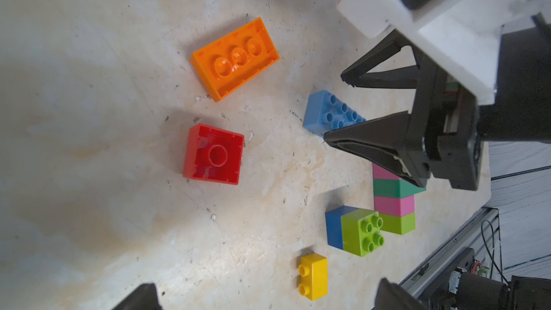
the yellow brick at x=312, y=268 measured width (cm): 2.4
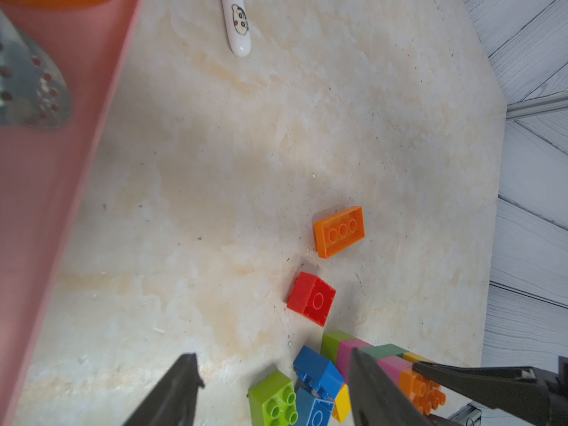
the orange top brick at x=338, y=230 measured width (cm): 3.4
